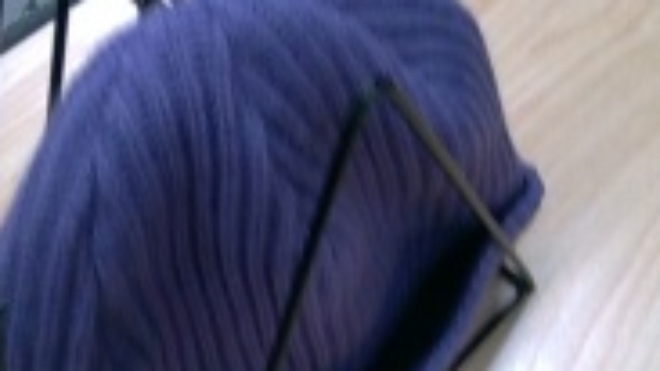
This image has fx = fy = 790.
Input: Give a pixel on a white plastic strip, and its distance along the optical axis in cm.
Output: I can't find the white plastic strip in this picture.
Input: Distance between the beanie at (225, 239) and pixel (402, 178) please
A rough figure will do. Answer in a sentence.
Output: Taking depth into account, the beanie at (225, 239) and pixel (402, 178) are 6 cm apart.
